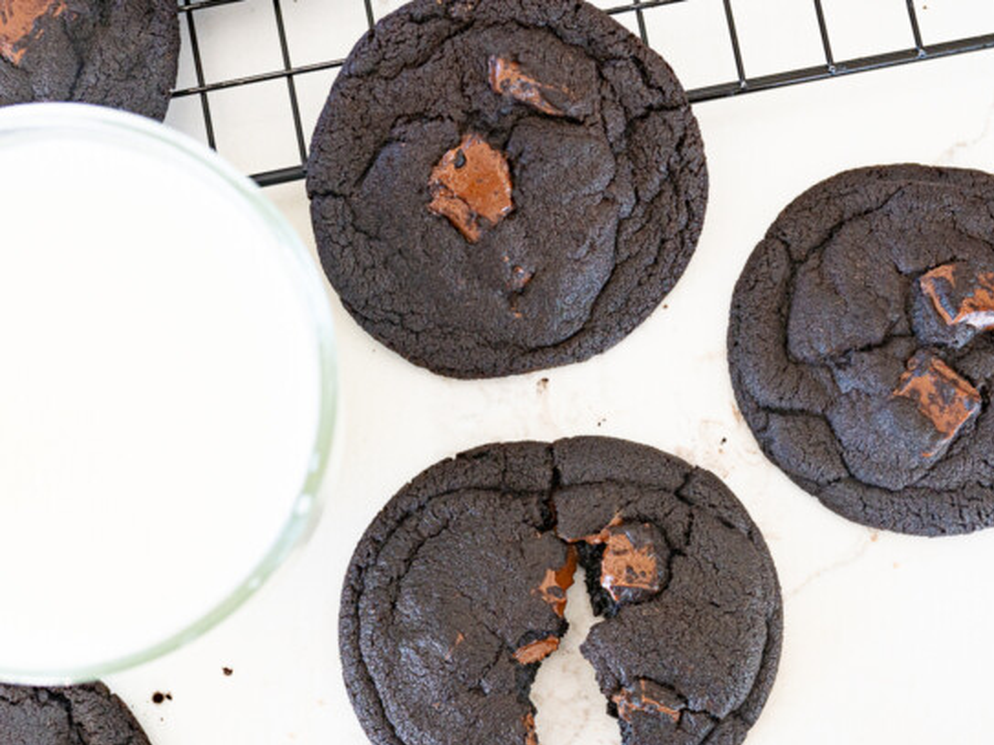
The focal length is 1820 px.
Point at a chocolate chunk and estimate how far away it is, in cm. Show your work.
Pixel: (471, 187)
Endpoints: (467, 238), (476, 134)
Size in pixels = √((476 - 467)² + (238 - 134)²) = 104 px
Physical size ≈ 2.2 cm
Depth = focal length × physical size / size in pixels = 1820 × 2.2 / 104 = 38.5 cm
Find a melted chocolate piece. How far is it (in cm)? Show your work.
Pixel: (938, 398)
Endpoints: (916, 352), (956, 432)
Size in pixels = √((956 - 916)² + (432 - 352)²) = 89 px
Physical size ≈ 1.9 cm
Depth = focal length × physical size / size in pixels = 1820 × 1.9 / 89 = 38.9 cm
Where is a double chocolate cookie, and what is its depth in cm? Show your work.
Pixel: (509, 603)
Endpoints: (341, 643), (777, 584)
Size in pixels = √((777 - 341)² + (643 - 584)²) = 440 px
Physical size ≈ 9.6 cm
Depth = focal length × physical size / size in pixels = 1820 × 9.6 / 440 = 39.7 cm
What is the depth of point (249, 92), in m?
0.409
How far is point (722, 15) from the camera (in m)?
0.412
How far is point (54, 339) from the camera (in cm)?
33.8
